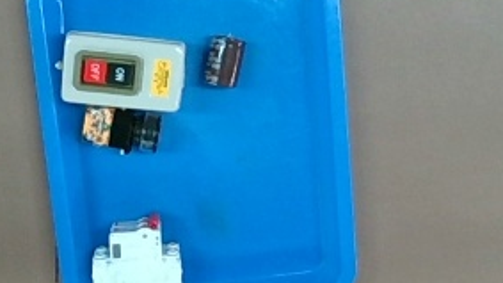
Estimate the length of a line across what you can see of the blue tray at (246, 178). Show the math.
Real span ≈ 26.1 cm
Edges: (45, 147), (346, 118)
Span in the image = sqrt((346 - 45)^2 + (147 - 118)^2) = 302 px
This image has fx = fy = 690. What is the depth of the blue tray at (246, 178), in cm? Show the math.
Distance from the camera = focal length * real span / span in the image = 690 * 26.1 / 302 = 59.6 cm
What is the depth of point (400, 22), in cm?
61.5
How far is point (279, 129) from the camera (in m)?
0.625
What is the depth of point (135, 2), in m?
0.605
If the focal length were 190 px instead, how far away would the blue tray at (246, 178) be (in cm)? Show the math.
Distance from the camera = focal length * real span / span in the image = 190 * 26.1 / 302 = 16.4 cm
